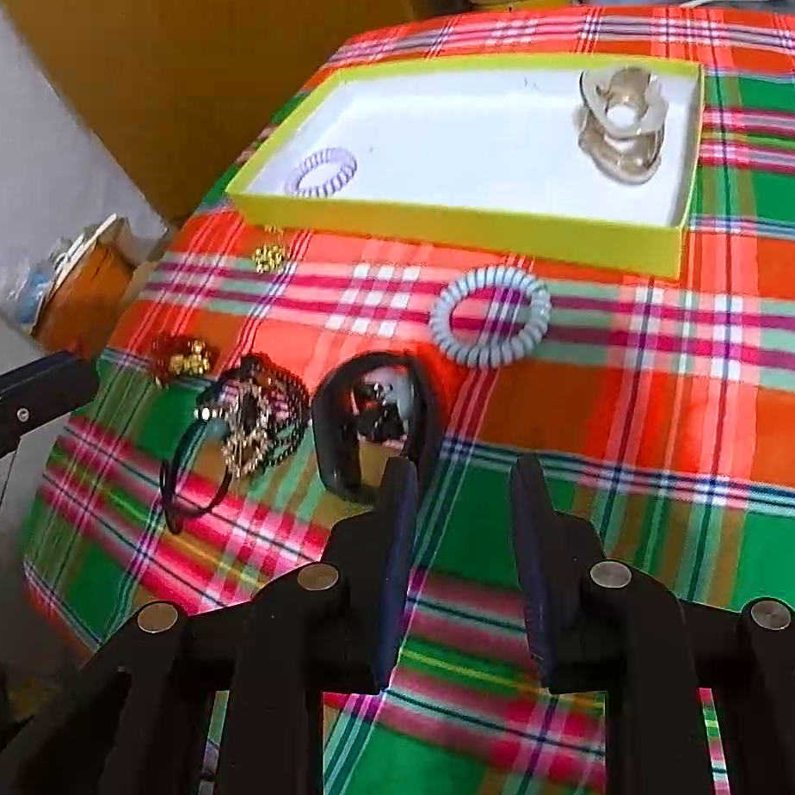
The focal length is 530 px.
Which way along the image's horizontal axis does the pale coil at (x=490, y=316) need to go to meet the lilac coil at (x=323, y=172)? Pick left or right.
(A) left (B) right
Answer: (A) left
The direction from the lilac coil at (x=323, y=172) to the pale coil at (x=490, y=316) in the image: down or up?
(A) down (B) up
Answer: (A) down
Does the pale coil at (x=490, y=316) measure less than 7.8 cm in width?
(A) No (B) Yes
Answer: (B) Yes
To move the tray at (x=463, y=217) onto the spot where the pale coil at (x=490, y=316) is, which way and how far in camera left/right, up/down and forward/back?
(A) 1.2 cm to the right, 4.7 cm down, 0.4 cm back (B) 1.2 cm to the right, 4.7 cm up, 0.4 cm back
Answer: (A) 1.2 cm to the right, 4.7 cm down, 0.4 cm back
